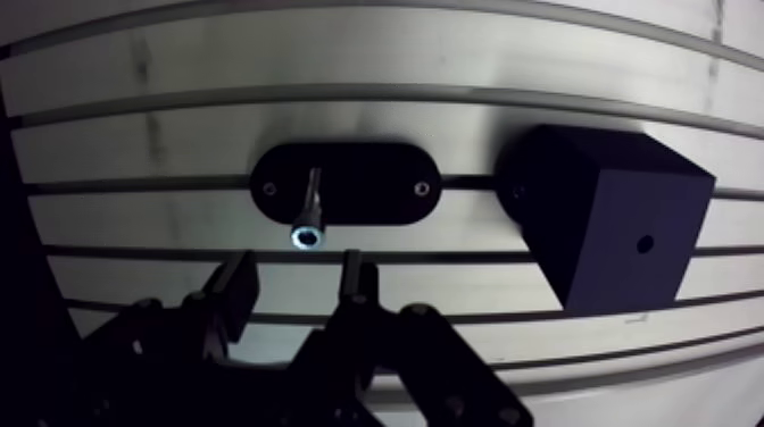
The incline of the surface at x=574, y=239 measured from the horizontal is 86°.
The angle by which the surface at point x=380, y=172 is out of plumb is 66°.
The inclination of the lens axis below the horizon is 64°.
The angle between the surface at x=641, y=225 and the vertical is 88°.
